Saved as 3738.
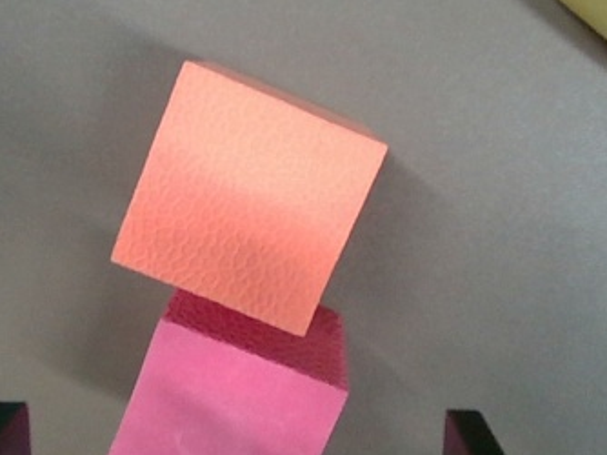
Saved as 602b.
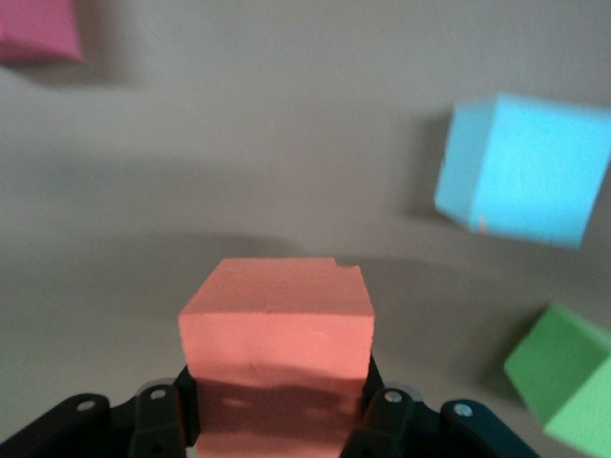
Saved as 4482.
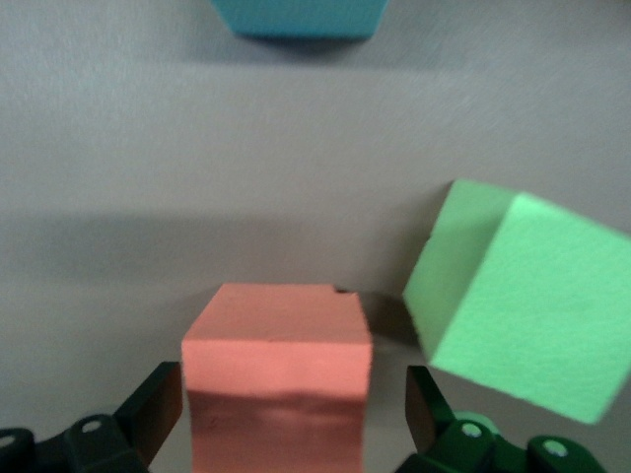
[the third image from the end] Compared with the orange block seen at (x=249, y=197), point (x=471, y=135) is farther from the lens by 0.057 m.
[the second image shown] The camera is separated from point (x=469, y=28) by 0.211 m.
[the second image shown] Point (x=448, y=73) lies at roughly 0.217 m from the camera.
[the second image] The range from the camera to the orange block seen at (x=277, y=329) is 0.111 m.
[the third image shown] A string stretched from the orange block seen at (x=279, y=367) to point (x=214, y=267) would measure 0.073 m.
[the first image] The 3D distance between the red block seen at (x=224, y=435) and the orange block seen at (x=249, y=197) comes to 0.073 m.
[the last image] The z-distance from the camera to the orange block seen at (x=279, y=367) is 0.119 m.
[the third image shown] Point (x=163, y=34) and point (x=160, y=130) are 0.039 m apart.
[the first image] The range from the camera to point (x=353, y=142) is 0.190 m.
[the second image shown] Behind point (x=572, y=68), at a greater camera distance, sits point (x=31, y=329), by 0.063 m.
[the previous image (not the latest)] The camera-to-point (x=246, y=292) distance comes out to 0.126 m.
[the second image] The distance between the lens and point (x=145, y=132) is 0.235 m.
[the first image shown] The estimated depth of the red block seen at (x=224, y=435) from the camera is 0.213 m.
